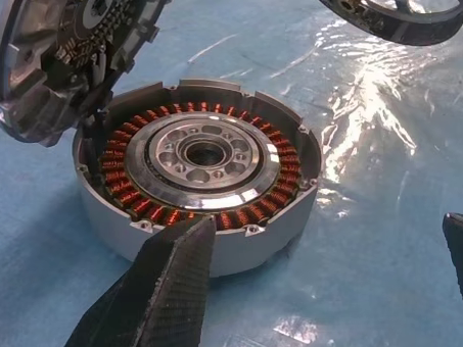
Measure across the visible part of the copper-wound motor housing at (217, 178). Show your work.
Actual span: about 8.4 cm
Endpoints: (74, 150), (314, 197)
Span in pixels = sqrt((314 - 74)^2 + (197 - 150)^2) = 245 px
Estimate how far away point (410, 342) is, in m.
0.143
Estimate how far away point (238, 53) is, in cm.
27.7
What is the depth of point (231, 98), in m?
0.182
